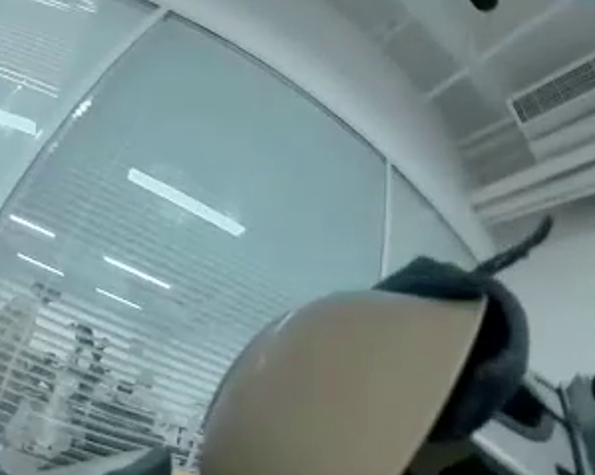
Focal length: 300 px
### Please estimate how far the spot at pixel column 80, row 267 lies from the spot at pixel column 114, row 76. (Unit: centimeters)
57.7 centimetres

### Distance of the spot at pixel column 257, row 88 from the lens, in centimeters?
108.0 centimetres

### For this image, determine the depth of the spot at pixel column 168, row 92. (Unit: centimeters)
81.9 centimetres

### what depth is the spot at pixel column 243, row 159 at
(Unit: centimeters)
89.9 centimetres

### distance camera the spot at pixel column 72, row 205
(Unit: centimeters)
53.4 centimetres

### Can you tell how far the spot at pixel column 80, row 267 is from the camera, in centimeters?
50.1 centimetres

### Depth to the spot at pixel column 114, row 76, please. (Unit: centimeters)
72.4 centimetres

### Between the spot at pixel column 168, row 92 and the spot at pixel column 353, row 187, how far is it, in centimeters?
73.2 centimetres

